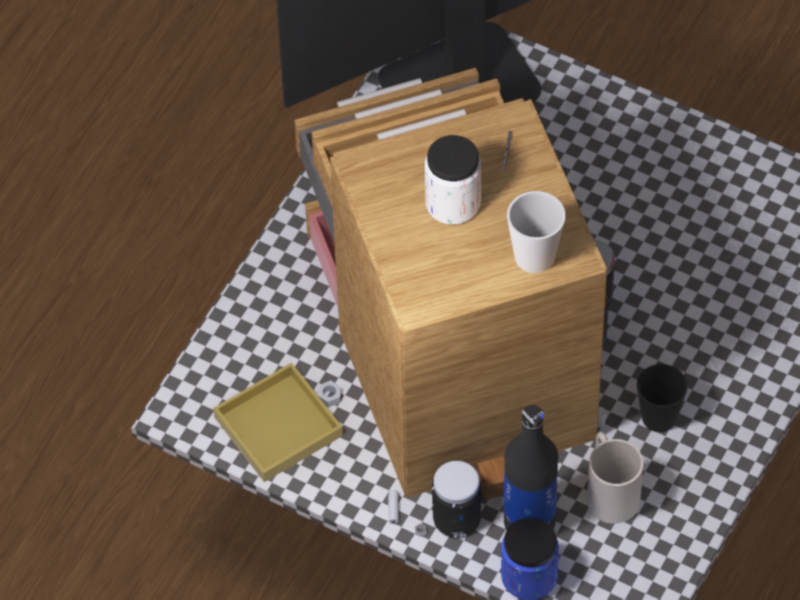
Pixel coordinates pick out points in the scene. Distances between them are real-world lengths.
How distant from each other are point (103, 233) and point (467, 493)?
5.212 feet

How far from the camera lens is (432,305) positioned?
5.074m

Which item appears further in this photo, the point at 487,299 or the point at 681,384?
the point at 681,384

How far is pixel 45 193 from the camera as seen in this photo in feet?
22.174

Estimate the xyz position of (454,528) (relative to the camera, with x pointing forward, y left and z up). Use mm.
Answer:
(5367, -79, -329)

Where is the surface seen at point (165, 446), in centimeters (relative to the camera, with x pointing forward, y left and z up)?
(549.9, 34.6, -21.6)

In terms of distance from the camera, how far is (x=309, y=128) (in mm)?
5483

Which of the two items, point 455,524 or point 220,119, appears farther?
point 220,119

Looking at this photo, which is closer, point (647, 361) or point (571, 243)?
point (571, 243)

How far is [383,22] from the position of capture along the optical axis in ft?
18.329

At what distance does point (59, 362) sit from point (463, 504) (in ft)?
4.715

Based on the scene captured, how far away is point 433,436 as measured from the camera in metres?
5.311

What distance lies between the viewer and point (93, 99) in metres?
6.871

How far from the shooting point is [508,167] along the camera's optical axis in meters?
5.196

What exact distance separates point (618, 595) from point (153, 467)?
1.336 m

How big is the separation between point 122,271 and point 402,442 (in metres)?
1.463

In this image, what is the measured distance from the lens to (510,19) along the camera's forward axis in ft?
22.822
